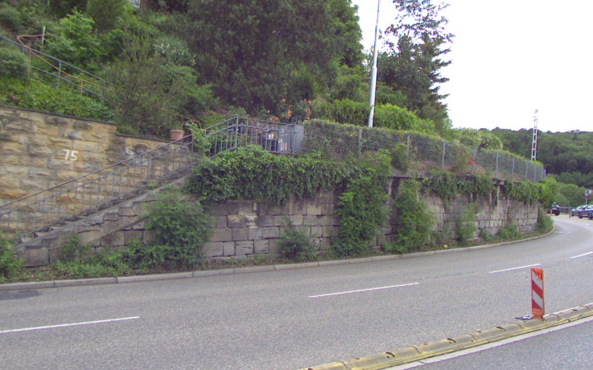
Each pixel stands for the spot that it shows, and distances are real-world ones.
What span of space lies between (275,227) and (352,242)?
8.94 feet

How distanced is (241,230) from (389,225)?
19.5 feet

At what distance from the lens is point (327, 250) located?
13.2m

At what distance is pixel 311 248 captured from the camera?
12632 millimetres

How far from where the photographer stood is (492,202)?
2170cm

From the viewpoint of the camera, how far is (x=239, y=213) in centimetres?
1152

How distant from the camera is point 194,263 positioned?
10.4 metres

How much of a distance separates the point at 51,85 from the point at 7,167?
8.56 feet

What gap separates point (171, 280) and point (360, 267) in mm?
4844

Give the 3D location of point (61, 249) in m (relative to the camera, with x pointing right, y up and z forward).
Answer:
(-4.67, -1.24, 8.90)

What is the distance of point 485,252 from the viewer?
1625cm

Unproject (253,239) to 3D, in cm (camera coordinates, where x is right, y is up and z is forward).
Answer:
(-109, -133, 1179)

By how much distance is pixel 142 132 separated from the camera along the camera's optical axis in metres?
12.7

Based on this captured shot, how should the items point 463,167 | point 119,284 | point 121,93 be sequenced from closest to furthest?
point 119,284, point 121,93, point 463,167

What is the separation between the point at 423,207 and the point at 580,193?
67.7 metres

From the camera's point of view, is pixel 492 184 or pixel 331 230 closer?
pixel 331 230

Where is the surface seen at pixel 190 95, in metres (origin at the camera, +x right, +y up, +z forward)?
(-3.39, 2.76, 14.88)

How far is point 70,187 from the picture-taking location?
36.2 ft

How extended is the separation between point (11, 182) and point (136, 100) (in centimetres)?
364

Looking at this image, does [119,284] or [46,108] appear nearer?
[119,284]

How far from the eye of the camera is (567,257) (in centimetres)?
1556

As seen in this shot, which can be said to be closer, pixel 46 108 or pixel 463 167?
pixel 46 108

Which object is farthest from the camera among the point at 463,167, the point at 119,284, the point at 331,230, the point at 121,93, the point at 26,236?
the point at 463,167
